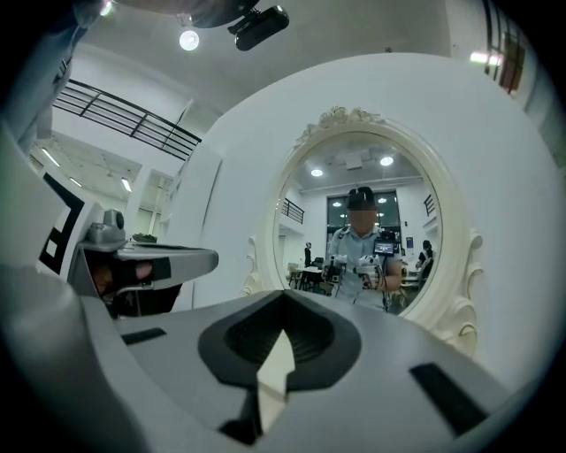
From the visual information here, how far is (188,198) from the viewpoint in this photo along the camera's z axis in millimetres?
819

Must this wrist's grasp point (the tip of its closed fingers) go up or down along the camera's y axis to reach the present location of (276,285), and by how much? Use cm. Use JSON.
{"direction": "down", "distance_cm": 11.9}

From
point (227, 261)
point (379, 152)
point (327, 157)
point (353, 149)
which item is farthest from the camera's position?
point (227, 261)

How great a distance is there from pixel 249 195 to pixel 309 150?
1.119 feet

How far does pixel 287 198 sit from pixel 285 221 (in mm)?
76

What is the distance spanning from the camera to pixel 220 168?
0.983 m

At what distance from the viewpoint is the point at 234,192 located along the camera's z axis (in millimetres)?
716

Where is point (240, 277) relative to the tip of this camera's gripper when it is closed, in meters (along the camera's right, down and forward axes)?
(-0.165, 0.162, 0.397)

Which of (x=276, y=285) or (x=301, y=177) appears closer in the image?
(x=276, y=285)

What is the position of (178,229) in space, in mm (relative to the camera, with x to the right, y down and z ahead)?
(-699, 36, 748)

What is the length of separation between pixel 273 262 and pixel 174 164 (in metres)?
3.187

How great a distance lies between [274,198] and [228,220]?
0.373 metres

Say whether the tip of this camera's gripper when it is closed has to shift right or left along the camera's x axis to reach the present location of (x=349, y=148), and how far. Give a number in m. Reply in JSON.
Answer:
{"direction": "right", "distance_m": 0.200}

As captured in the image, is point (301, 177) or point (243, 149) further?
point (243, 149)

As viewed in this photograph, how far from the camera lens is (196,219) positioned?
33.66 inches

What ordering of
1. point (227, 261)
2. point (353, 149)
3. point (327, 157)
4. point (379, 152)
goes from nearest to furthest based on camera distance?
point (379, 152), point (353, 149), point (327, 157), point (227, 261)

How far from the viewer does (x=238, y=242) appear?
1.891ft

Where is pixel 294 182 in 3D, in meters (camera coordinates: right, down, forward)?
(0.037, -0.137, 0.426)

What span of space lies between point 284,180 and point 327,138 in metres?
0.193

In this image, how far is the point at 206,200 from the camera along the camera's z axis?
3.013ft

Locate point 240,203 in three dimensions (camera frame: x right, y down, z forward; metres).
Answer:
(-0.221, -0.107, 0.651)

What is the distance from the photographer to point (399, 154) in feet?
0.797

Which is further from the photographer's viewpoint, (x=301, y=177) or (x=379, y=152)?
(x=301, y=177)

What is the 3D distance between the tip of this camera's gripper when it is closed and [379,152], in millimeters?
397

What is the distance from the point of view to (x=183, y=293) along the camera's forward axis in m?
0.707

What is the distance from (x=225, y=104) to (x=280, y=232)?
368.8cm

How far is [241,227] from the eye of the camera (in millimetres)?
590
